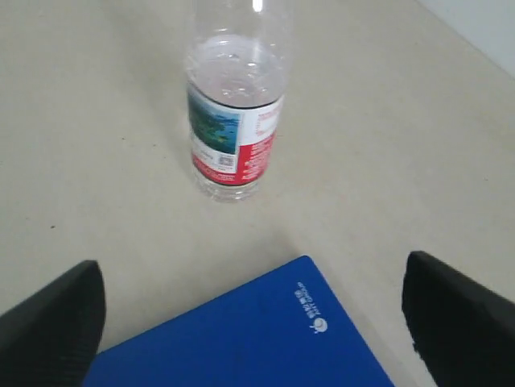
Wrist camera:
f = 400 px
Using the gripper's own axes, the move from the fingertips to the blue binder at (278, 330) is 16 mm to the right, 120 mm down and 116 mm forward.
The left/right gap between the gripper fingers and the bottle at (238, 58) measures 8 mm to the left.
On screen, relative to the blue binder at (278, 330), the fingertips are higher.
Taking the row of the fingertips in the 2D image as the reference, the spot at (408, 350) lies below it.
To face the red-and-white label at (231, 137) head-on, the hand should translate 13 mm to the left and 10 mm up.
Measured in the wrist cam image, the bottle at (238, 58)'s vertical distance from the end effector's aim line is 57 mm up.
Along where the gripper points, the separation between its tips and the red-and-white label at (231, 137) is 136 mm.
